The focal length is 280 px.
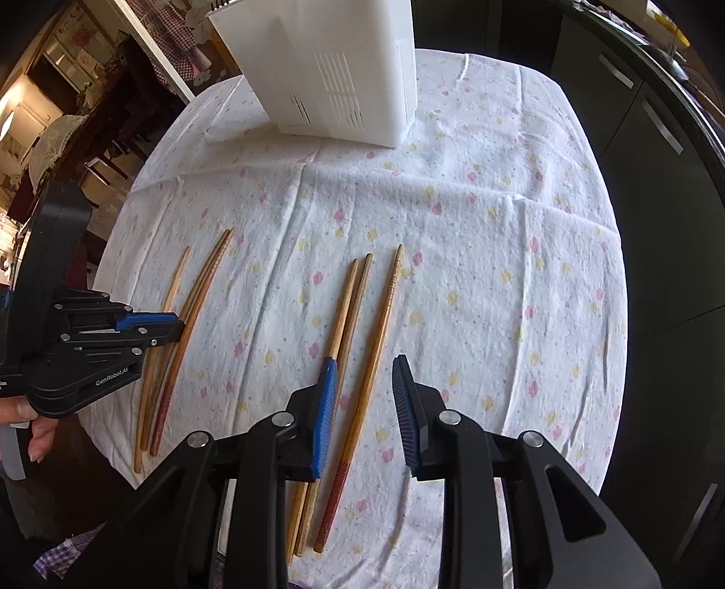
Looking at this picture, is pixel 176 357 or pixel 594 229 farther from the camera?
pixel 176 357

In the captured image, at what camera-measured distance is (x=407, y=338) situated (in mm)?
171

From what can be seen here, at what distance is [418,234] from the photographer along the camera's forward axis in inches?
7.41

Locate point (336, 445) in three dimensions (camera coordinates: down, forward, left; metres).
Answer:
(0.092, 0.159, 0.015)

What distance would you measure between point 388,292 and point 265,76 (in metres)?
0.20

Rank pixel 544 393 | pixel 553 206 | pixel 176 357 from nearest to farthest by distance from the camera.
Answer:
pixel 544 393 < pixel 553 206 < pixel 176 357

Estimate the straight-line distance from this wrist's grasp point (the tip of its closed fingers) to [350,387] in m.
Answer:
0.04

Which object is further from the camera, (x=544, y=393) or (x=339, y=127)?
(x=339, y=127)

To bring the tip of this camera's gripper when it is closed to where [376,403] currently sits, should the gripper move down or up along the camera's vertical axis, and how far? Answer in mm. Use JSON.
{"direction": "down", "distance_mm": 27}

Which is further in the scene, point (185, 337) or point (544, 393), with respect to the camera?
point (185, 337)

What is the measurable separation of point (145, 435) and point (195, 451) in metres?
0.22

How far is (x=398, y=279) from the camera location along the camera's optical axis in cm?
18.1

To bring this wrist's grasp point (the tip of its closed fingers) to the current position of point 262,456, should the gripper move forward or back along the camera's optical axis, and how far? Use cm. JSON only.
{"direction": "back", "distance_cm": 6.7}

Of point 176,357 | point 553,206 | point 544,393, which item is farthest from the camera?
point 176,357

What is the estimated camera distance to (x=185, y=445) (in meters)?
0.06

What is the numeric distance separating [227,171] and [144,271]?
14.0 cm

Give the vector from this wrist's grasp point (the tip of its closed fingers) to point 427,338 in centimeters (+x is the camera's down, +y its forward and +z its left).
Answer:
(-1.2, 3.9, -4.0)

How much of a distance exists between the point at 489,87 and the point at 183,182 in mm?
366

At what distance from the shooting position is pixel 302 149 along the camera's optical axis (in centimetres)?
23.2

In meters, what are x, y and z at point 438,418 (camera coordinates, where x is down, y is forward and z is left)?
(0.037, 0.079, -0.024)

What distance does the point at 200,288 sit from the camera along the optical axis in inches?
8.30

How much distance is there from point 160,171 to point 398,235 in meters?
0.35

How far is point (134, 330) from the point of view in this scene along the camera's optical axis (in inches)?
5.83

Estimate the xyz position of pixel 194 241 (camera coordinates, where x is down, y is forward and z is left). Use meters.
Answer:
(-0.055, 0.228, 0.157)

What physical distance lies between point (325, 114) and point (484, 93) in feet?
0.59

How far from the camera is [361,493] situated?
0.485ft

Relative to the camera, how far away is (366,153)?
216mm
